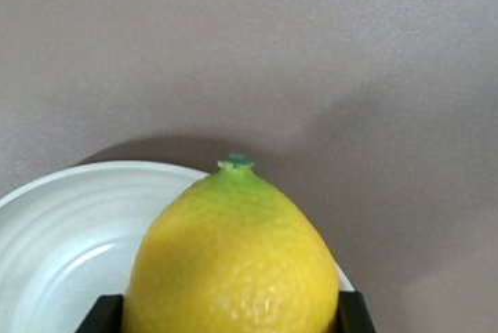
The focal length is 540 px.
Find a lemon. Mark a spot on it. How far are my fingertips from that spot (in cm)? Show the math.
Where the fingertips would meet: at (230, 312), depth ≈ 16.4 cm
Lemon: at (232, 304), depth ≈ 12.2 cm
Forward = object depth − fingertip depth = 12.2 − 16.4 = -4.2 cm
Right of the fingertips ≈ 0.3 cm
Down from the fingertips ≈ -1.7 cm
Straight-line distance = √(forward² + right² + down²) = √((-4.2)² + 0.3² + (-1.7)²) = 4.5 cm
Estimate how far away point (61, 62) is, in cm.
22.6
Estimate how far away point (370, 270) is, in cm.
22.8
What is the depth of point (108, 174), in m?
0.212
